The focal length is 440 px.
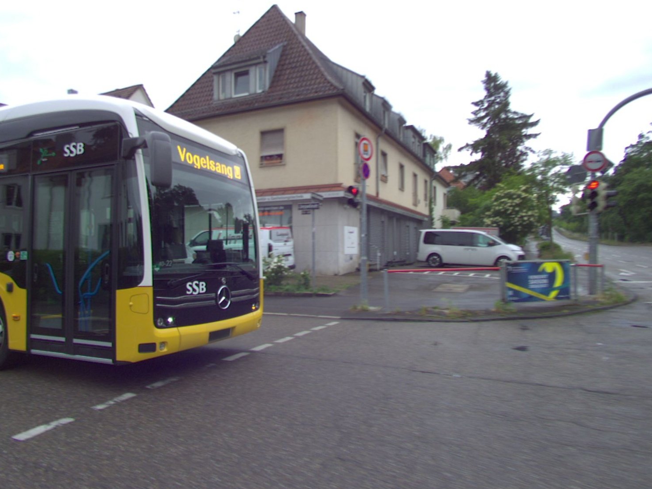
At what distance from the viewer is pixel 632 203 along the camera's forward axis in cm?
7951

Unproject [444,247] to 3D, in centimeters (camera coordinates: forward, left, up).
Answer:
(2302, -603, -16)

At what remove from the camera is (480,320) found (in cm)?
953

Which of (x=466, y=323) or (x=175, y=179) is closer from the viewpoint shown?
(x=175, y=179)

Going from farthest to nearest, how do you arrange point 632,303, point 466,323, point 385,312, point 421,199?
point 421,199
point 632,303
point 385,312
point 466,323

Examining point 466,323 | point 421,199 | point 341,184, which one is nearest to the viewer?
point 466,323

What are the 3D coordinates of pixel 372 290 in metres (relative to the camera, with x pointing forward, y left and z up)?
(14.16, -1.47, -1.43)

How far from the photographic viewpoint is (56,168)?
4.73 m

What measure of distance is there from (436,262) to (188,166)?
19043mm

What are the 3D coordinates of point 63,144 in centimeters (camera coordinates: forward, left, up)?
(470, 292, 108)

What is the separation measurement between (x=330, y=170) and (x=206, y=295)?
12694 mm

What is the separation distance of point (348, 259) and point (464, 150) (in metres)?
40.1

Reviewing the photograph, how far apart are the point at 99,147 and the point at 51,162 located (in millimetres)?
890

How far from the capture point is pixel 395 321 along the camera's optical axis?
968 centimetres

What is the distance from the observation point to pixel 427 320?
969 cm

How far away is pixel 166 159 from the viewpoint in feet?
18.0

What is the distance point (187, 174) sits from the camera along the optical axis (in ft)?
19.1

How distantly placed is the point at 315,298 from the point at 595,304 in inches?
279

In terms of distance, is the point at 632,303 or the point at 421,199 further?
the point at 421,199

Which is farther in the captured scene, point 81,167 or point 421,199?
point 421,199

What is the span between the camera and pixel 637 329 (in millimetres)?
8600

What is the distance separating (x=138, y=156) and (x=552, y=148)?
136ft

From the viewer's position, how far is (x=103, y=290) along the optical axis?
437cm
